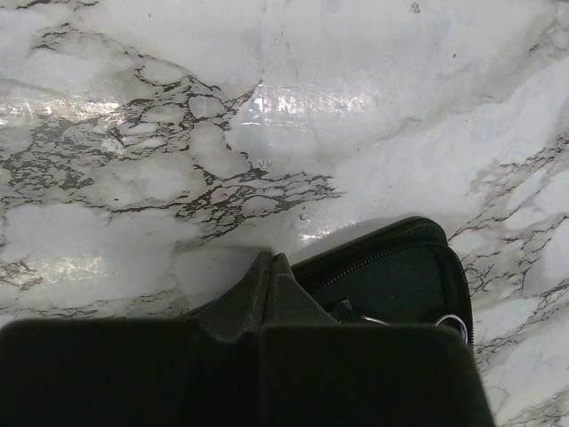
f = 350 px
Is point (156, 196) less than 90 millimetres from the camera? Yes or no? No
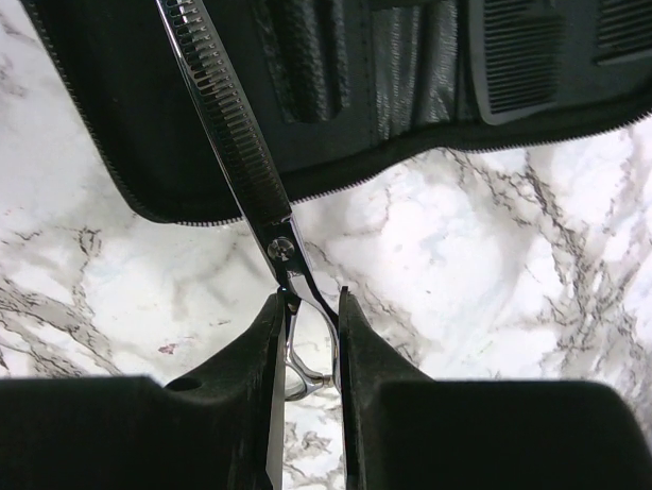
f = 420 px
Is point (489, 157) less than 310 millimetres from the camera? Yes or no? Yes
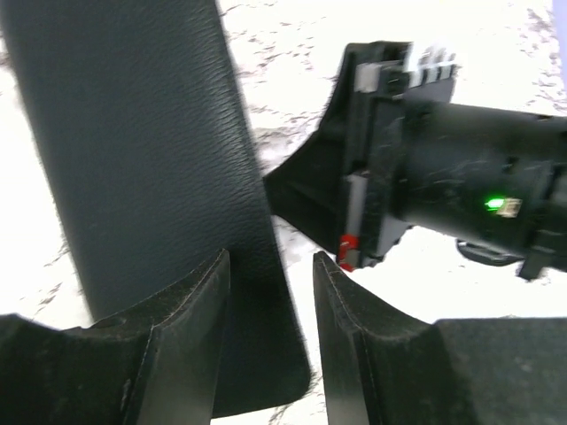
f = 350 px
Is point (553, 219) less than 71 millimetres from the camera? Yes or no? No
